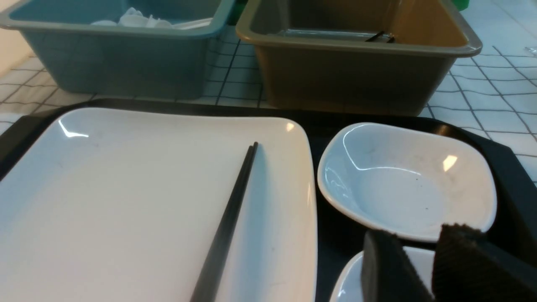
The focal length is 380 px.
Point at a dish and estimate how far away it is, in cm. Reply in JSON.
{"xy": [405, 179], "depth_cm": 32.1}
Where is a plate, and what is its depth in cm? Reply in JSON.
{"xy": [116, 188], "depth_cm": 31.2}
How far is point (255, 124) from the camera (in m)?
0.374
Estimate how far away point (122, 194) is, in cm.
30.7
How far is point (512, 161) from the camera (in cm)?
31.0
